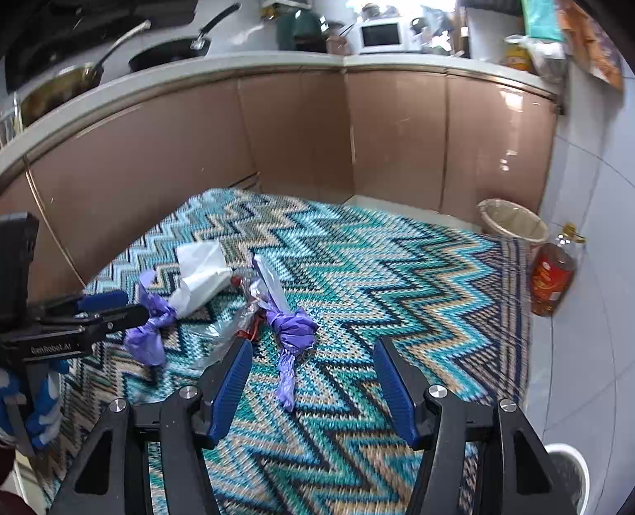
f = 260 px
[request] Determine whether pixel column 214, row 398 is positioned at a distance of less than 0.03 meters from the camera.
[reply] No
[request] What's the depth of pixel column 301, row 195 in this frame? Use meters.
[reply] I'd say 0.952 meters.
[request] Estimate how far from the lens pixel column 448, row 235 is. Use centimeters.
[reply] Around 27.8 centimeters.
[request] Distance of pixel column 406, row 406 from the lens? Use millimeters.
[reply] It's roughly 70 millimeters from the lens.
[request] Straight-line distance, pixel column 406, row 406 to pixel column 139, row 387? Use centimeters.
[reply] About 22.8 centimeters.
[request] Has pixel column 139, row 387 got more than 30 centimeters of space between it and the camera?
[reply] No
